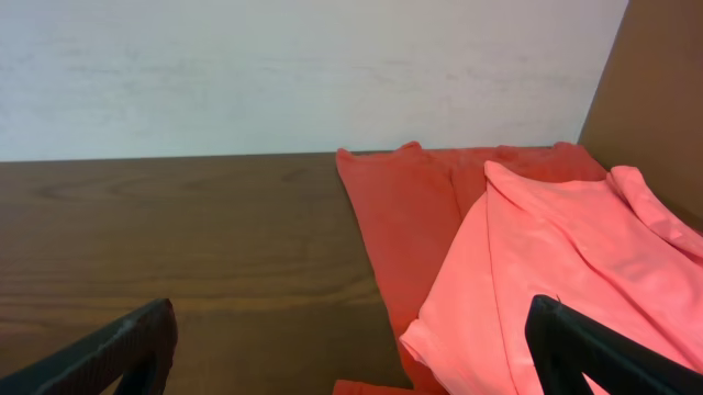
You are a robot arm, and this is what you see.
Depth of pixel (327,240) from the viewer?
402 millimetres
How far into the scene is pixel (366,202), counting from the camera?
472 millimetres
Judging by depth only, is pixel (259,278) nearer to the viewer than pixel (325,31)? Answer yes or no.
yes
